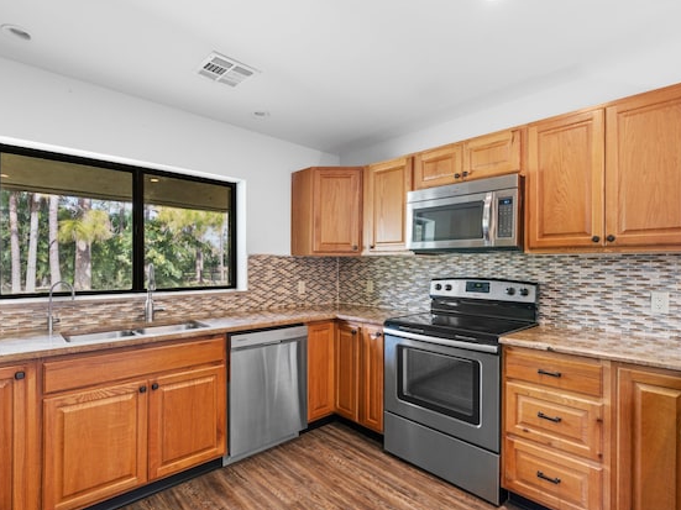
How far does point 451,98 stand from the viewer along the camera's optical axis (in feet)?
8.85

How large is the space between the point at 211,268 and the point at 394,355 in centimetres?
172

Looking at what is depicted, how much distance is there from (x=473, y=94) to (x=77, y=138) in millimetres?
2694

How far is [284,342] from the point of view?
2782 mm

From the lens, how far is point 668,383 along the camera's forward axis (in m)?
1.66

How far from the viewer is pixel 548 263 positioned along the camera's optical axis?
2.54 metres

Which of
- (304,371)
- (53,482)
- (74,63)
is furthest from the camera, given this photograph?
(304,371)

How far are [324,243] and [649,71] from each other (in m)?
2.44

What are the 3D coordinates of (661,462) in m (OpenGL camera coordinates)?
(1.42, -0.92, -1.67)

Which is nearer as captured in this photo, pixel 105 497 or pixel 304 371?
pixel 105 497

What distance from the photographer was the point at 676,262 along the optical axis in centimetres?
209

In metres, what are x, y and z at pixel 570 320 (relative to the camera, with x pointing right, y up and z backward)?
(1.49, -0.43, -2.43)

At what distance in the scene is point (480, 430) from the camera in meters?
2.22

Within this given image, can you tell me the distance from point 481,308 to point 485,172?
100 centimetres

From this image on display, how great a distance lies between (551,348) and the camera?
197 cm

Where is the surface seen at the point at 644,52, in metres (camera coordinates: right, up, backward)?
(1.72, 1.15, -2.14)

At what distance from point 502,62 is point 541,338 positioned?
163cm

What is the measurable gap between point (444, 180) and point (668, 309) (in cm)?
150

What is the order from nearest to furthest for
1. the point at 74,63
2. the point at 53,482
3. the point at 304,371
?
the point at 53,482 < the point at 74,63 < the point at 304,371

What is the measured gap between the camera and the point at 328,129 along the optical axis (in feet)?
10.7

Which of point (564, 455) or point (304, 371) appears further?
point (304, 371)

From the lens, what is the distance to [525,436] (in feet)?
6.83
